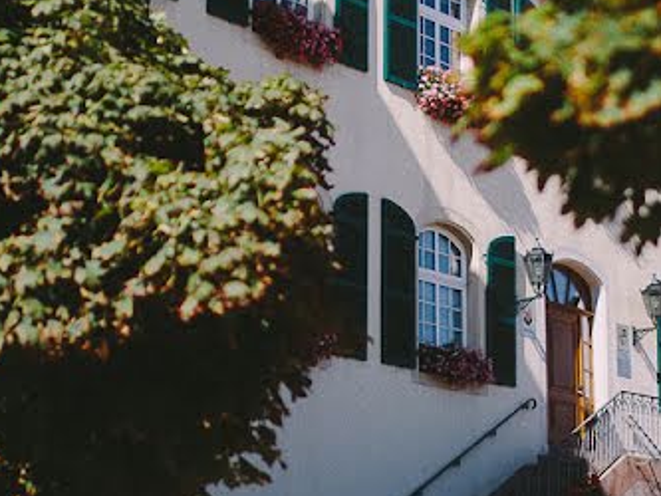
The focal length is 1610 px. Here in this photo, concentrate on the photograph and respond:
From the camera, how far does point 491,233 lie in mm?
18213

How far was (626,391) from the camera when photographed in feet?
62.4

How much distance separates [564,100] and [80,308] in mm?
2340

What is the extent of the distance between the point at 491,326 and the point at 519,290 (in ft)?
2.58

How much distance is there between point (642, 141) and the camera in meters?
3.97

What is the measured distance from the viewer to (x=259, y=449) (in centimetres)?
653

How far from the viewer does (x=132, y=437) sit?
20.2ft

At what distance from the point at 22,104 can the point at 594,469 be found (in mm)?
12469

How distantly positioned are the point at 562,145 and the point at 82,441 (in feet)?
8.52

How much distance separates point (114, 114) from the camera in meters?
6.16

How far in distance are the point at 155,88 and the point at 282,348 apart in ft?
3.69

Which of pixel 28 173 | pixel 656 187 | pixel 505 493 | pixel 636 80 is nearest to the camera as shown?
pixel 636 80

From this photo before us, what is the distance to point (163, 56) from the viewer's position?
6.85 meters

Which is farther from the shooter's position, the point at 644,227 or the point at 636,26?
the point at 644,227

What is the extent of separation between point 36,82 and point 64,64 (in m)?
0.13

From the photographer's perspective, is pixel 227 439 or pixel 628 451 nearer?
pixel 227 439

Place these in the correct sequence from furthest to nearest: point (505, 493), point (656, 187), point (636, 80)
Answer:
point (505, 493), point (656, 187), point (636, 80)

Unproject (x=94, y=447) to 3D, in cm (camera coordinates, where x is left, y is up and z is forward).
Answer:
(89, -75, 611)

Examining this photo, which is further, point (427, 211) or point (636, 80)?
point (427, 211)

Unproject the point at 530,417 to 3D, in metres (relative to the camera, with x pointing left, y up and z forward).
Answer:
(-2.29, -1.94, 18.45)

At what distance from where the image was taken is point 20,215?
625 centimetres

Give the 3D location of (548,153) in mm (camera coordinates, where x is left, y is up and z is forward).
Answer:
(-579, 250, 4253)

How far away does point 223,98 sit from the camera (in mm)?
6493
